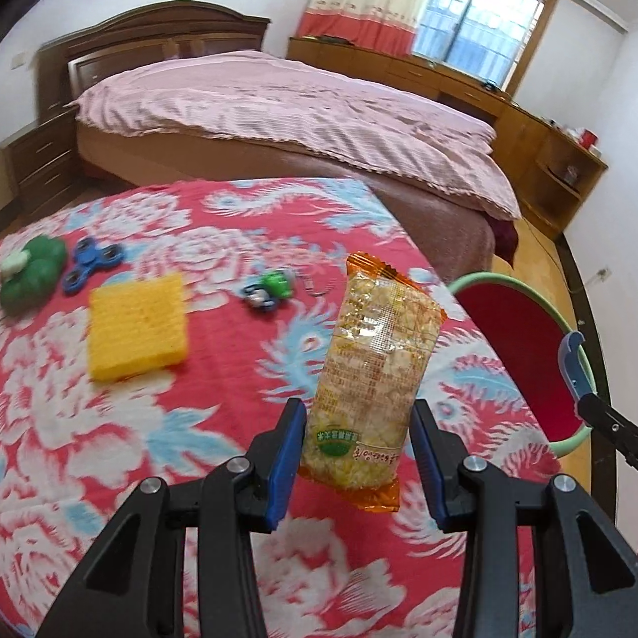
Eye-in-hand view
estimated depth of the snack packet (centimetres):
11.4
breadth of the snack packet (centimetres):
3.8
the red flowered tablecloth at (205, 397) distance from lens (centimetres):
17.1
further back: the small green car or the yellow sponge:
small green car
